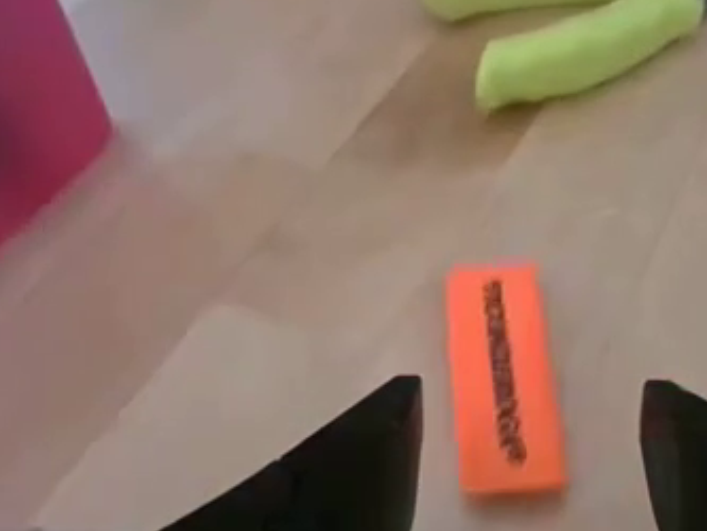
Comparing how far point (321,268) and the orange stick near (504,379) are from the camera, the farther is point (321,268).
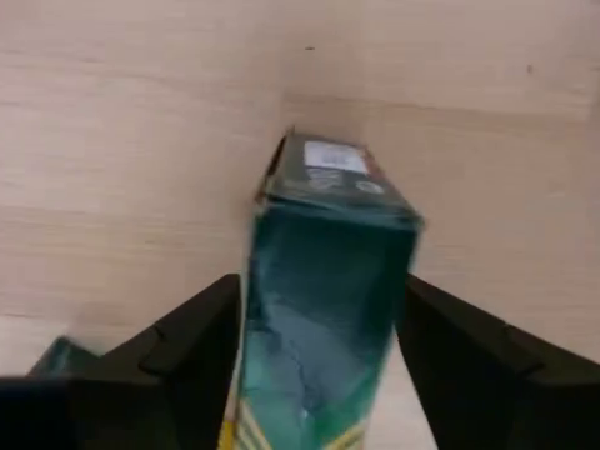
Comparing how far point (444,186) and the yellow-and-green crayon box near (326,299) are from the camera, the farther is point (444,186).
